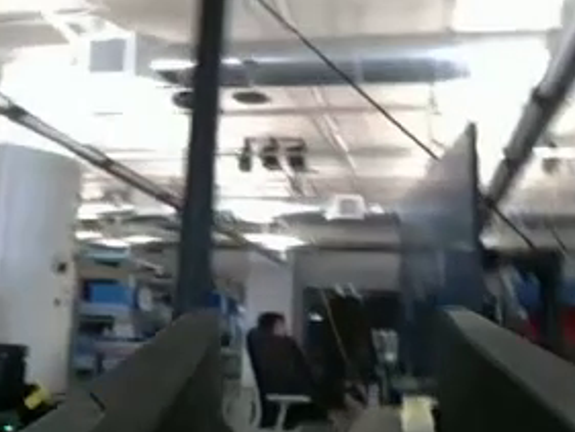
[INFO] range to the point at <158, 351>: 0.3 ft.
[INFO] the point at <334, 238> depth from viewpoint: 14.9 ft.
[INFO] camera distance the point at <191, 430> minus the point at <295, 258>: -14.5 ft.
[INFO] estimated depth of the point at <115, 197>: 15.4 ft.
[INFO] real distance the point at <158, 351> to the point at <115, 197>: 15.7 ft.
